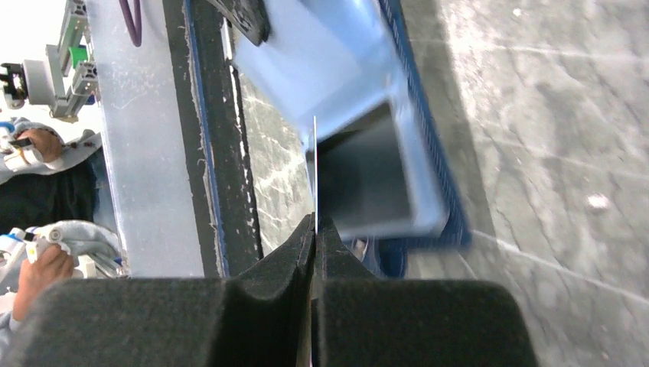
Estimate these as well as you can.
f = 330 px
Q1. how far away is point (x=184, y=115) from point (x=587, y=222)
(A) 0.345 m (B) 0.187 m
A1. A

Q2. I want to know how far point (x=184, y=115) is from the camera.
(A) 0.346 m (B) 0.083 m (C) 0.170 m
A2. A

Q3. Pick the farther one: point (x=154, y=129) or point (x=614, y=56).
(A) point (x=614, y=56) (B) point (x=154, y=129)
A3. B

